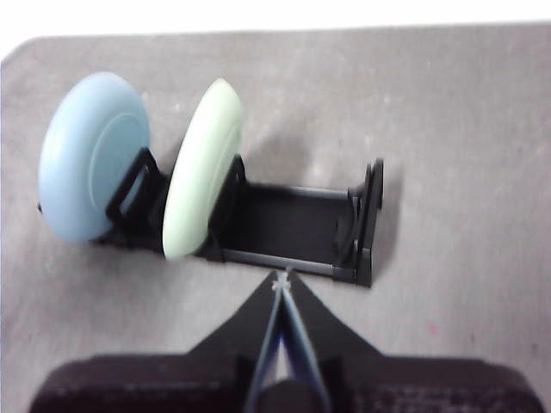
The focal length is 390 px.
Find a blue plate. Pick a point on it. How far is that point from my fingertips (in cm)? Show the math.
Where the fingertips would meet: pixel (282, 280), depth ≈ 13.4 cm
Blue plate: pixel (98, 131), depth ≈ 40.0 cm
Forward = object depth − fingertip depth = 40.0 − 13.4 = 26.6 cm
Right of the fingertips ≈ -18.9 cm
Down from the fingertips ≈ -10.2 cm
Total distance = √(forward² + right² + down²) = √(26.6² + (-18.9)² + (-10.2)²) = 34.2 cm
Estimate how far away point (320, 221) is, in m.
0.477
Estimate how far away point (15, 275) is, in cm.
51.8
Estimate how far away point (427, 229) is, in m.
0.452
